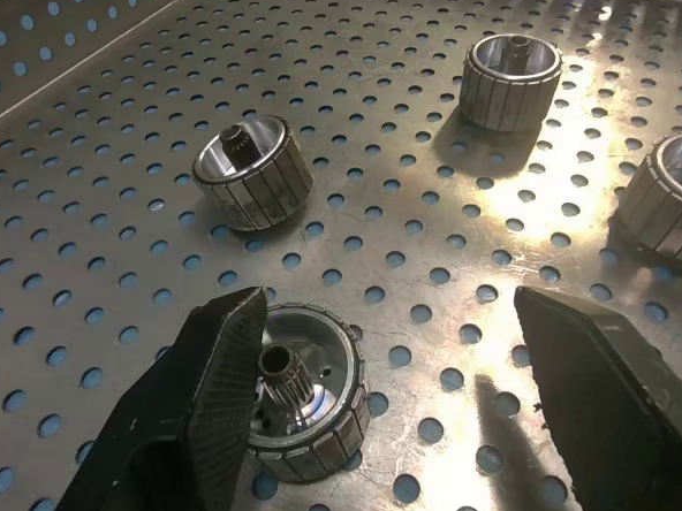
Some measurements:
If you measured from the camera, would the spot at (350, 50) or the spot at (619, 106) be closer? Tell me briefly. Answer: The spot at (619, 106), I think.
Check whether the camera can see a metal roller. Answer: yes
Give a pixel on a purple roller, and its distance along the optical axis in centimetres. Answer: This image doesn't seem to have a purple roller in it.
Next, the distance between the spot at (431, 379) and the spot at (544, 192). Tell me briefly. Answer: 8.5 cm
